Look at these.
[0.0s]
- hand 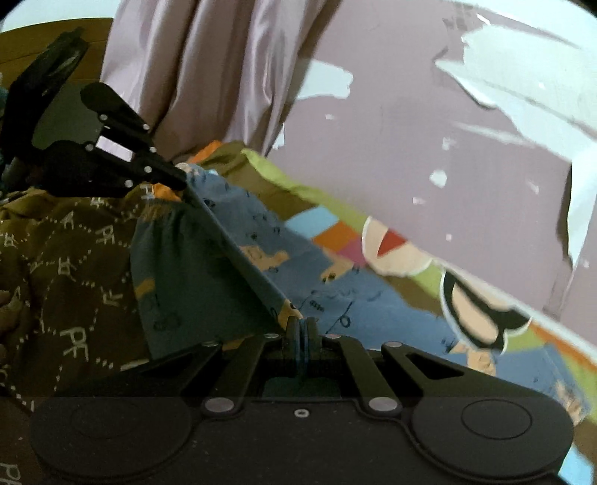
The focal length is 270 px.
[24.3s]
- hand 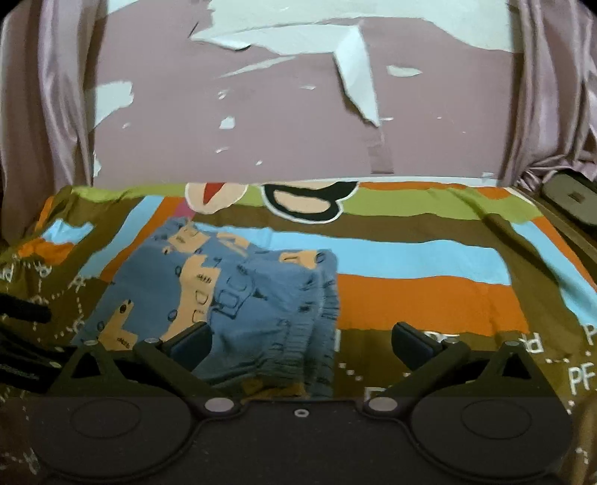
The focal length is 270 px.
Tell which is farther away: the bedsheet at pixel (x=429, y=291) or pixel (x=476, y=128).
pixel (x=476, y=128)
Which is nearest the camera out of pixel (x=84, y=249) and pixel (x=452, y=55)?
pixel (x=84, y=249)
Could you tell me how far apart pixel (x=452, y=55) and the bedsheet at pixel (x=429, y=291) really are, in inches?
18.8
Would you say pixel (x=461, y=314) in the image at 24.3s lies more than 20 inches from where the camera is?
No.
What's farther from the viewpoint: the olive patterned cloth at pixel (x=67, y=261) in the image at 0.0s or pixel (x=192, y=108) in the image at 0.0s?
pixel (x=192, y=108) in the image at 0.0s
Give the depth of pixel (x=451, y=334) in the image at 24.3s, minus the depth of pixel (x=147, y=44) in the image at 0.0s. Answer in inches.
-4.8
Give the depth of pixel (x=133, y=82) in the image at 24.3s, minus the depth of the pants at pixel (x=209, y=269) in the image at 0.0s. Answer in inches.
5.0
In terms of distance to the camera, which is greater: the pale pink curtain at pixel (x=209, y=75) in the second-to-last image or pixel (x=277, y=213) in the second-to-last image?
pale pink curtain at pixel (x=209, y=75) in the second-to-last image
